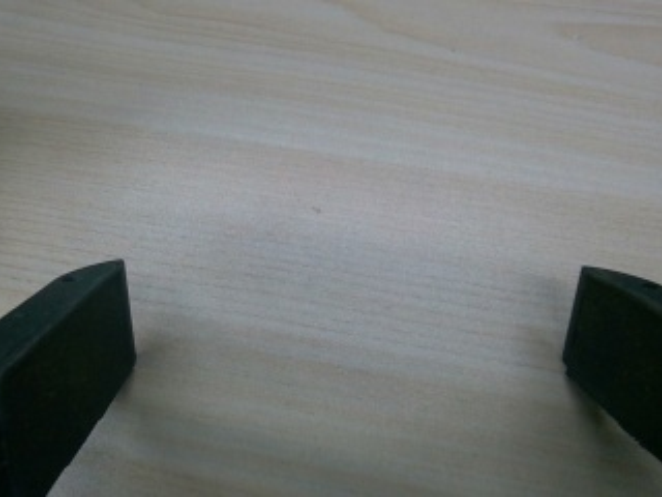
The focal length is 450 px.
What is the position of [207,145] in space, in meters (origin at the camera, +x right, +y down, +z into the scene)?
(-0.050, -0.041, 0.179)

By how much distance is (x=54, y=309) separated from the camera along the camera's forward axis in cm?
7.3

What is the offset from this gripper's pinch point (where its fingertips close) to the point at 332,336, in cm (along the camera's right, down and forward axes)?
(-0.2, 2.2, 3.2)

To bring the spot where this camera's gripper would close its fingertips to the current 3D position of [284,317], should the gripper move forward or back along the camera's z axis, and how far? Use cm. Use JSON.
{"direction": "forward", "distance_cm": 3.4}

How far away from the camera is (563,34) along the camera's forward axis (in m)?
0.229

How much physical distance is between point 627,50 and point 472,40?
7.6 centimetres

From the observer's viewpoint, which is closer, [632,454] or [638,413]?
[638,413]

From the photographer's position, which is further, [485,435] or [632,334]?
[485,435]

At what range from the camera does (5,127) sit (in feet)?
0.580

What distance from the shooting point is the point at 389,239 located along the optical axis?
164mm

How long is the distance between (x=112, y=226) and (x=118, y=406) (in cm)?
6.5

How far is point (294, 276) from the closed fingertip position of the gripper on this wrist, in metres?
0.044

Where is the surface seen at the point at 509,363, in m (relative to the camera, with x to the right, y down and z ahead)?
(0.056, 0.036, 0.145)

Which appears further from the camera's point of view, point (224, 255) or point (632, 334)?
point (224, 255)

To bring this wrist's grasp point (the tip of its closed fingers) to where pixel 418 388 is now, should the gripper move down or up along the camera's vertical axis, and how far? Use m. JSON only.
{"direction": "down", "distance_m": 0.036}

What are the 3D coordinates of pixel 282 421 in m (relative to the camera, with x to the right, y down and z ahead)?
(-0.014, 0.051, 0.131)

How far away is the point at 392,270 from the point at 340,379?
4.2 centimetres

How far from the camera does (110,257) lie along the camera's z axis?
0.493ft

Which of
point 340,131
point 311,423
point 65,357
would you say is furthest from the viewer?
point 340,131

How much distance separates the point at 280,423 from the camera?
0.131 meters

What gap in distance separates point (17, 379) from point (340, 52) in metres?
0.193

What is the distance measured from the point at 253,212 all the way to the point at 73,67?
0.116 meters

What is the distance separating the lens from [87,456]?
0.334 ft

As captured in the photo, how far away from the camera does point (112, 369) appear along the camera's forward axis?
0.294 feet

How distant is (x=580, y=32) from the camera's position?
0.757ft

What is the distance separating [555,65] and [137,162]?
0.637ft

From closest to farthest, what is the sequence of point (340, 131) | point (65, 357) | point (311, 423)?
point (65, 357) < point (311, 423) < point (340, 131)
